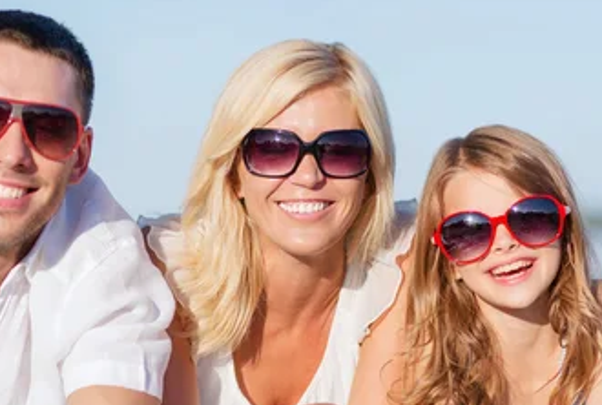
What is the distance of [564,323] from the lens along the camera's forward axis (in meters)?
4.94

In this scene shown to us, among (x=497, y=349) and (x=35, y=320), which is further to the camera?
(x=497, y=349)

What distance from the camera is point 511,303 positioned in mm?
4804

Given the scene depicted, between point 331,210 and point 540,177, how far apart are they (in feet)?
2.66

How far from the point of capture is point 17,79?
4.11 meters

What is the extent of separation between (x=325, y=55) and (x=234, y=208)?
722 mm

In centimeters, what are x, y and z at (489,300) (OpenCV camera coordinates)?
(73, 38, 486)

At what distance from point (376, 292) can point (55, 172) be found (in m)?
1.58

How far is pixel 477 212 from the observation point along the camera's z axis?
4.74 meters

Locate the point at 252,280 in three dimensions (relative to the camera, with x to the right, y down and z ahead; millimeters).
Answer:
(-196, 315, 5010)

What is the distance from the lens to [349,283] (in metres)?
5.16

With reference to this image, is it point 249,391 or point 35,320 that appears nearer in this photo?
point 35,320

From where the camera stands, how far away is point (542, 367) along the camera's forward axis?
5.00m

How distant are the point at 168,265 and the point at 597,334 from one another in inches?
67.4

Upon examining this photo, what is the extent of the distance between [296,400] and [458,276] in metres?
0.88

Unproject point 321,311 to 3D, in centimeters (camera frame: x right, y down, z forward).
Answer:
(9, 46, 520)

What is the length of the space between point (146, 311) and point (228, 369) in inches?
35.0

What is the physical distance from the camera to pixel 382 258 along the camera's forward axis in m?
5.19

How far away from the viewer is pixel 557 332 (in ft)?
16.3

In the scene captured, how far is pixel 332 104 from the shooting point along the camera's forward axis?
4859 mm
